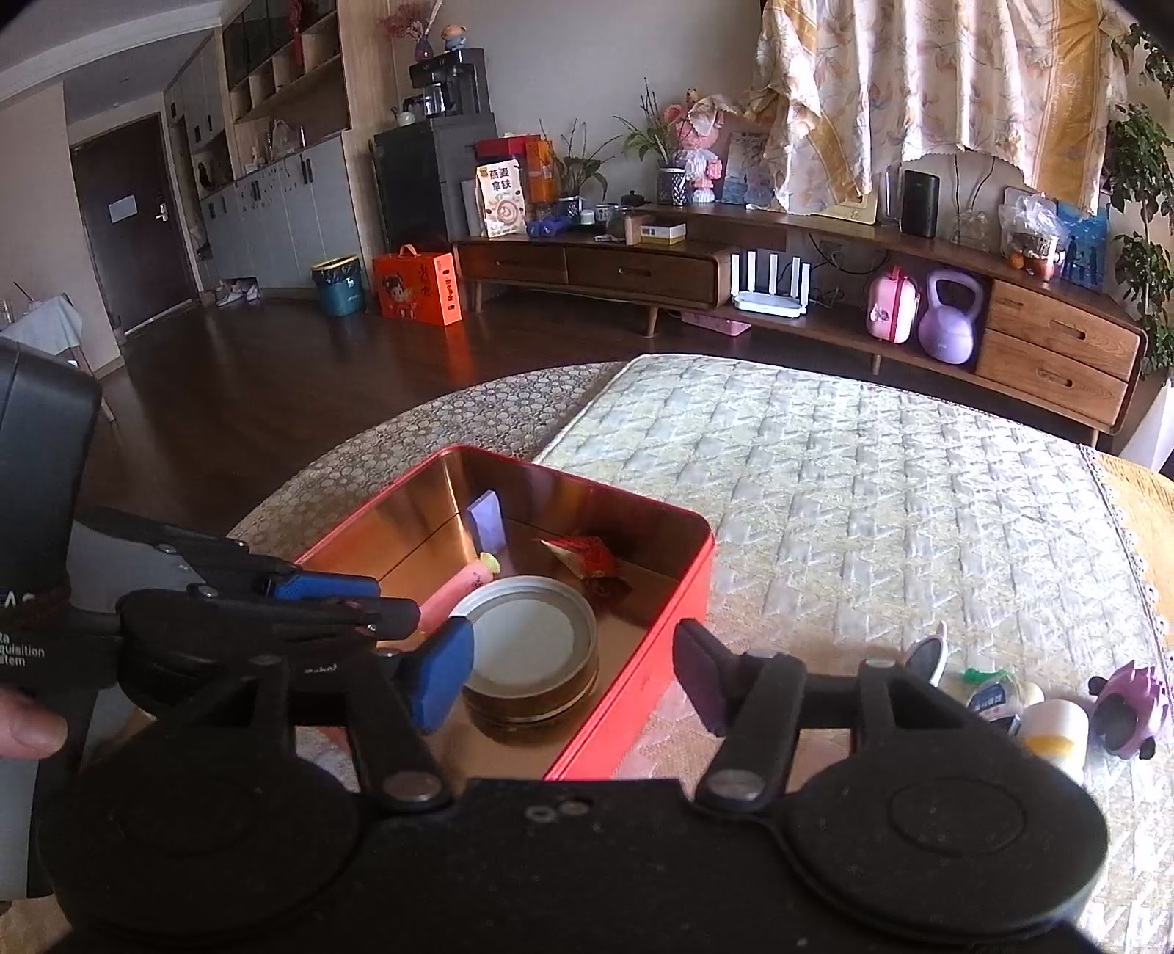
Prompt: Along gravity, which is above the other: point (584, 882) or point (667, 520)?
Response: Point (584, 882).

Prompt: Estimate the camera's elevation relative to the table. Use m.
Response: 0.239 m.

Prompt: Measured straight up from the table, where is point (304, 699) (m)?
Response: 0.171 m.

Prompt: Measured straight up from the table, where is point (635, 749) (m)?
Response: 0.000 m.

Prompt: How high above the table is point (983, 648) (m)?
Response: 0.000 m.

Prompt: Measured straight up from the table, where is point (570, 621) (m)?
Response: 0.029 m.

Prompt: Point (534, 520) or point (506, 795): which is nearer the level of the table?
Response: Point (534, 520).

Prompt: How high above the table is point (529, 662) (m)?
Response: 0.029 m.

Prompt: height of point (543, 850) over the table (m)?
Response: 0.184 m.

